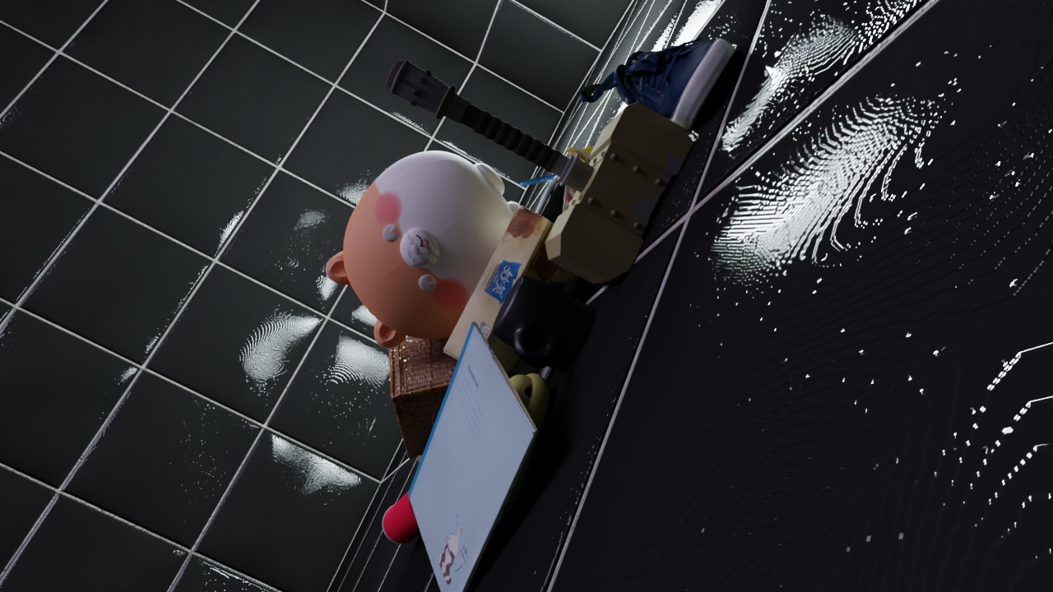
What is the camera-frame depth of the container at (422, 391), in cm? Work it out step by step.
Opposite edges: (414, 338), (414, 458)
Actual size across the view ~ 17.8 cm
Size in pixels = 458 - 338 = 120 px
Focal length ~ 750 px
Depth = focal length * actual size / size in pixels = 750 * 17.8 / 120 = 111.2 cm
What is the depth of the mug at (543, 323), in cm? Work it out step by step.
Opposite edges: (503, 303), (582, 347)
Actual size across the view ~ 10.3 cm
Size in pixels = sqrt((582 - 503)**2 + (347 - 303)**2) = 90 px
Depth = focal length * actual size / size in pixels = 750 * 10.3 / 90 = 85.8 cm
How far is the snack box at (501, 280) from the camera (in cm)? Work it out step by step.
Opposite edges: (534, 212), (457, 358)
Actual size across the view ~ 21.8 cm
Size in pixels = sqrt((534 - 457)**2 + (358 - 212)**2) = 165 px
Depth = focal length * actual size / size in pixels = 750 * 21.8 / 165 = 99.1 cm
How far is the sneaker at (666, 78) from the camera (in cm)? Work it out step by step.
Opposite edges: (579, 95), (734, 45)
Actual size across the view ~ 19.7 cm
Size in pixels = sqrt((734 - 579)**2 + (95 - 45)**2) = 163 px
Depth = focal length * actual size / size in pixels = 750 * 19.7 / 163 = 90.6 cm
